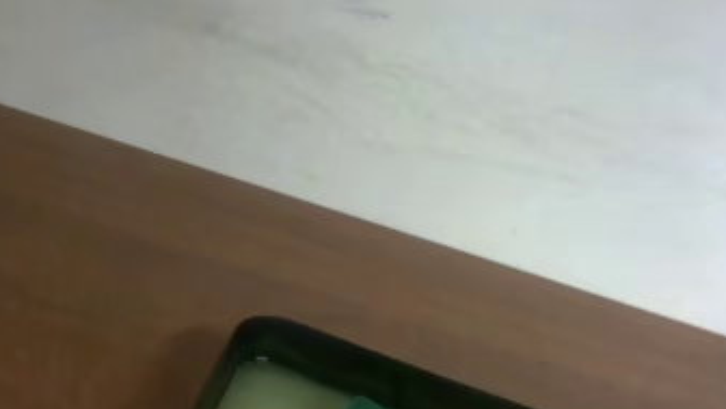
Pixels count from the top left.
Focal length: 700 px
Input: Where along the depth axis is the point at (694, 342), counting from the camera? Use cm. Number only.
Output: 63.8
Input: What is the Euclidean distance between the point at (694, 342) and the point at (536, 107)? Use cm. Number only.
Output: 25.4
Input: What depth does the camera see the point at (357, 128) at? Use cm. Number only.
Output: 61.2
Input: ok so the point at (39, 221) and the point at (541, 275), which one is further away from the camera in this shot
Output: point at (541, 275)
